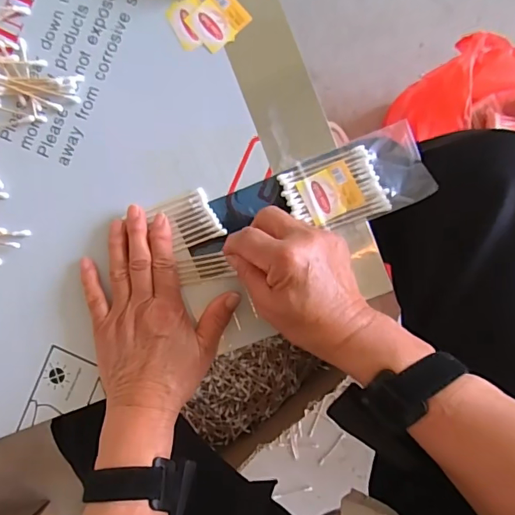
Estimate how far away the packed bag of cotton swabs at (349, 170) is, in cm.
37.3
